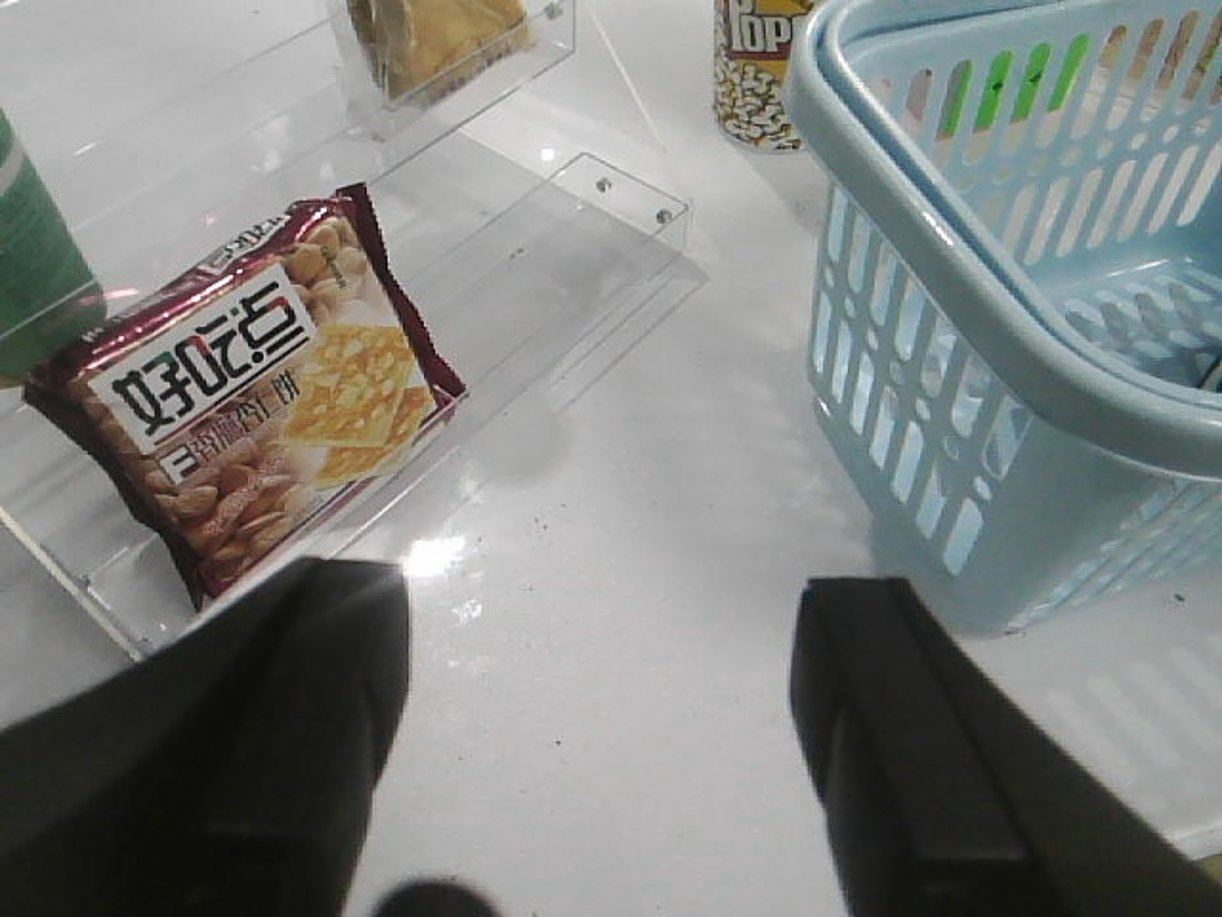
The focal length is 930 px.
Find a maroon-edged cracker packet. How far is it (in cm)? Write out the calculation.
Position in the image: (277, 381)
Edge pixels: (118, 487), (402, 290)
Size in the image = sqrt((402 - 118)**2 + (487 - 290)**2) = 346 px
Physical size ~ 13.7 cm
Distance from the camera = focal length * physical size / size in the image = 930 * 13.7 / 346 = 36.8 cm
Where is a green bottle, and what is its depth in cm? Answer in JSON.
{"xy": [52, 304], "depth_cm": 33.9}
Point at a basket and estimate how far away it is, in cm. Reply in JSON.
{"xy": [1016, 329], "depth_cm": 25.5}
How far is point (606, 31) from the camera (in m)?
0.70
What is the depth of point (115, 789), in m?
0.07
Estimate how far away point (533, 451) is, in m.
0.46
